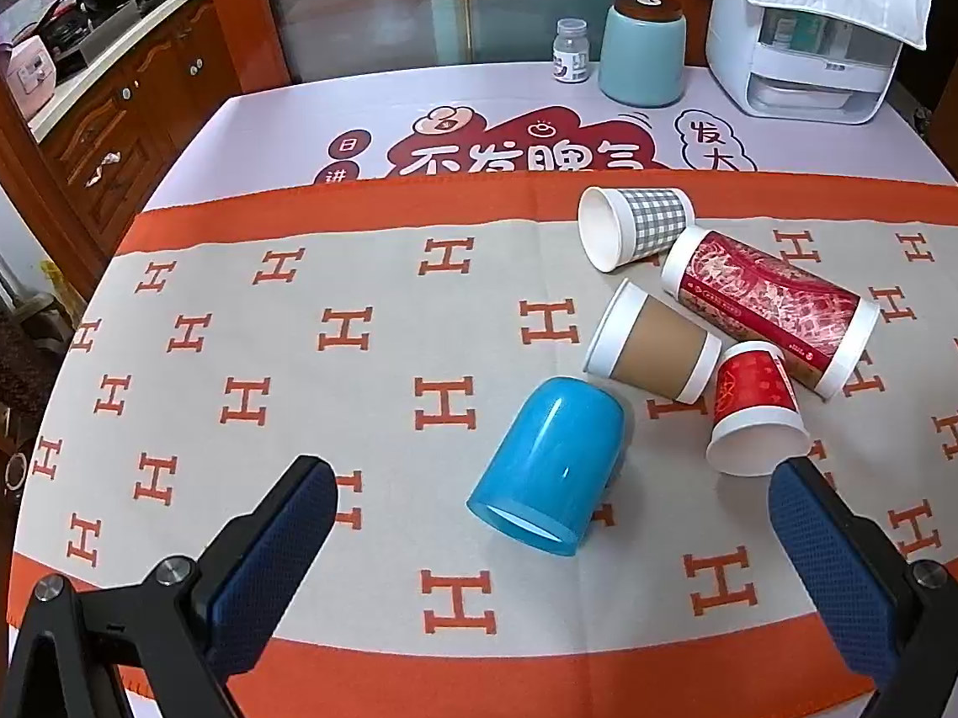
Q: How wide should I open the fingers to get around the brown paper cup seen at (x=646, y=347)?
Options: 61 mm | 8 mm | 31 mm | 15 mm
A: 61 mm
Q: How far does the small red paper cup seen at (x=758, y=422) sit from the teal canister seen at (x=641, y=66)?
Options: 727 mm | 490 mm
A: 490 mm
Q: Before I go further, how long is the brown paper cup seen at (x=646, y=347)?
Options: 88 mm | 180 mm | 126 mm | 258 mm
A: 88 mm
